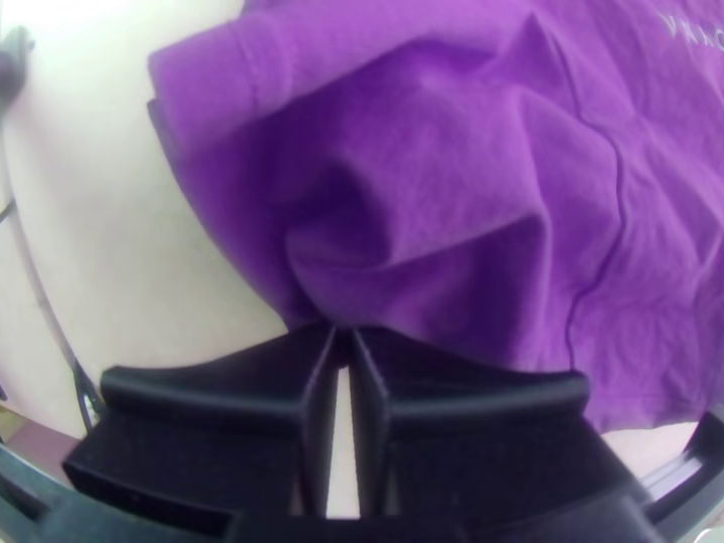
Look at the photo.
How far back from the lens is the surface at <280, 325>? 4.7 in
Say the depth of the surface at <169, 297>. 4.7 in
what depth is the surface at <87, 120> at 3.8 in
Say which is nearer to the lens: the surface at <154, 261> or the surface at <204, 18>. the surface at <204, 18>
